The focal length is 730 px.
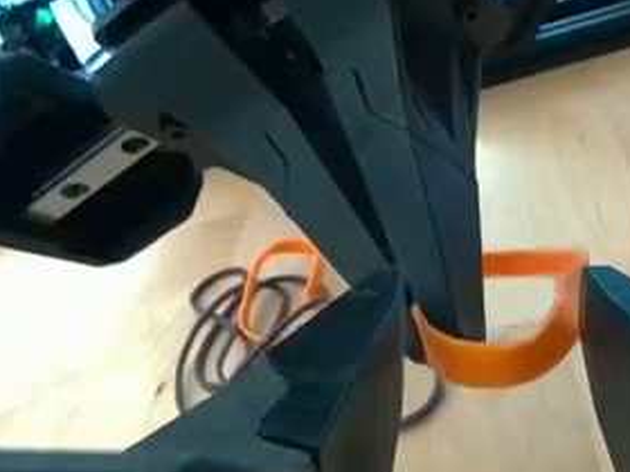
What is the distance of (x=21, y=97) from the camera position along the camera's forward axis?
152mm

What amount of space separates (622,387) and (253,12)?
0.324 ft

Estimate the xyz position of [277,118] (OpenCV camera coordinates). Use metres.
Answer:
(-0.006, -0.021, 0.132)

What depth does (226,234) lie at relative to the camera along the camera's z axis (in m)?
0.38

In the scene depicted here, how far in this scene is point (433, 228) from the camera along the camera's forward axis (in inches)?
4.69

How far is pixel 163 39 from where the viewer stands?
0.14m

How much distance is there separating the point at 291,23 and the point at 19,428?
9.26 inches

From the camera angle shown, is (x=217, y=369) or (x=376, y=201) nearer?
(x=376, y=201)

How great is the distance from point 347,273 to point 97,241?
0.09m

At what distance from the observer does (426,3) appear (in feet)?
0.44

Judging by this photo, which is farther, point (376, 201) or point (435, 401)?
point (435, 401)

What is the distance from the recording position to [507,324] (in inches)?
9.71

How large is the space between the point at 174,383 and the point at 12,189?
149mm

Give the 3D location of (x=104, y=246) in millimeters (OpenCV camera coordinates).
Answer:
(-52, 2, 196)

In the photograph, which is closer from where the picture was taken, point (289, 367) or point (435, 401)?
point (289, 367)

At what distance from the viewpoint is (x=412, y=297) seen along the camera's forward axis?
0.12m

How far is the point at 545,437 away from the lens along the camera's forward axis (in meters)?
0.21

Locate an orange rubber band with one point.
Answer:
(498, 340)
